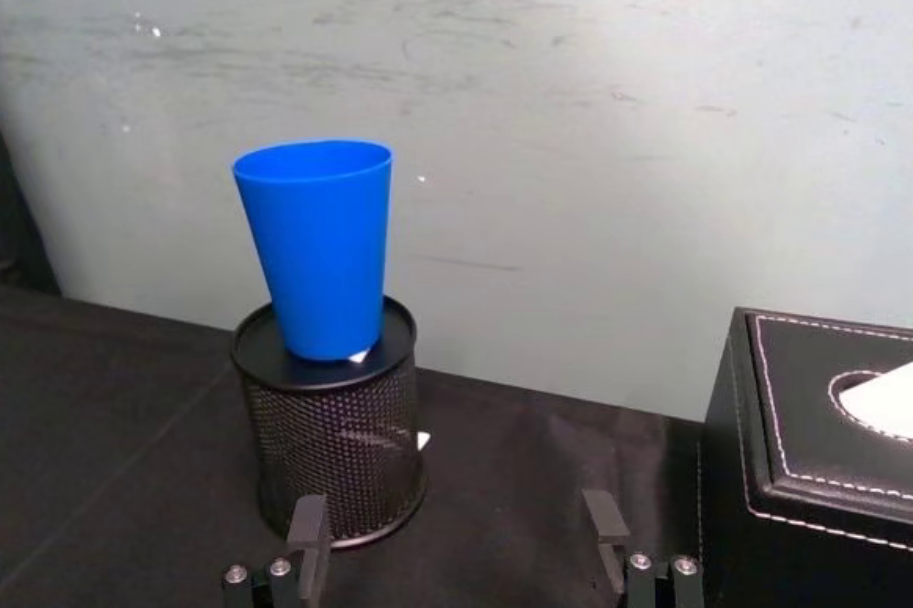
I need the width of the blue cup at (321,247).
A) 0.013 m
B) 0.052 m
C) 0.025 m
B
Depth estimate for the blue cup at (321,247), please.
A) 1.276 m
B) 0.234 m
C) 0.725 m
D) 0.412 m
B
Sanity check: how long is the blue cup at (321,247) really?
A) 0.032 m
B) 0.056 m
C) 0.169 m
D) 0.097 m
D
